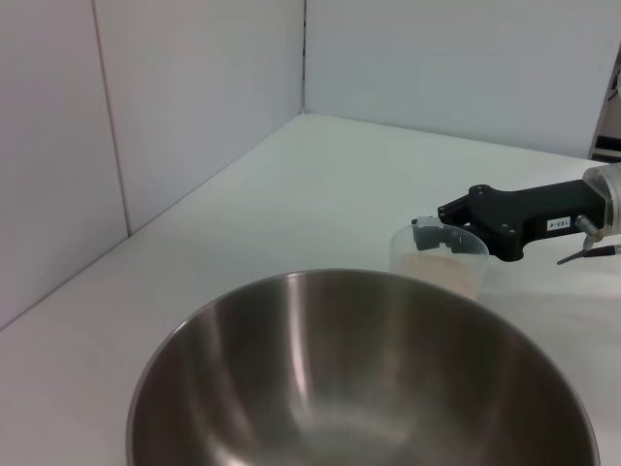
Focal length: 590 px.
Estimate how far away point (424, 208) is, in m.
0.64
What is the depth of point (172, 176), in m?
0.62
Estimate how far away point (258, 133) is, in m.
0.77
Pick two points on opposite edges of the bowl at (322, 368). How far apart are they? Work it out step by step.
Physical span ≈ 21.0 cm
Edges: (147, 367), (554, 367)
Apparent span = 554 - 147 = 407 px
